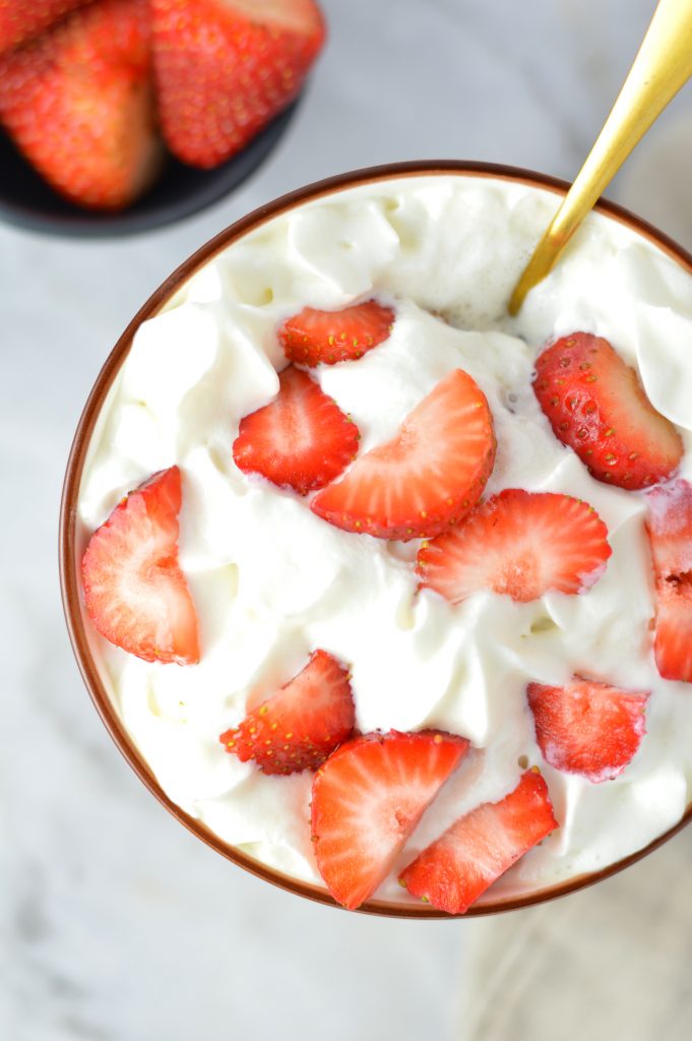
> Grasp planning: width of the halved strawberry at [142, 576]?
0.016 meters or so.
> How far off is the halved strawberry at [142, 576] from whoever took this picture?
Close to 0.289 meters.
